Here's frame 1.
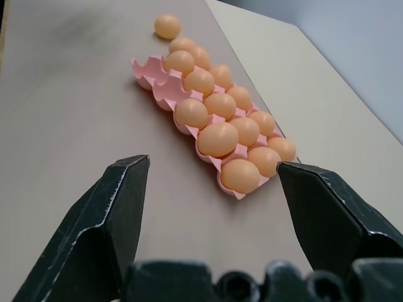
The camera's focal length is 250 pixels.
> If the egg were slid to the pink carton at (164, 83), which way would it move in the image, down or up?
Up
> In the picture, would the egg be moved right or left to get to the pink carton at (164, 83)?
Left
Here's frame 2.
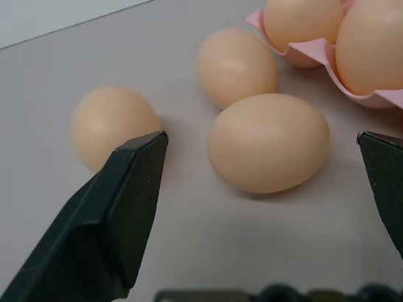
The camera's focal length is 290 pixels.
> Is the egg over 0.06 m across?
No
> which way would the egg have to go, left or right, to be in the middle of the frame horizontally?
Left
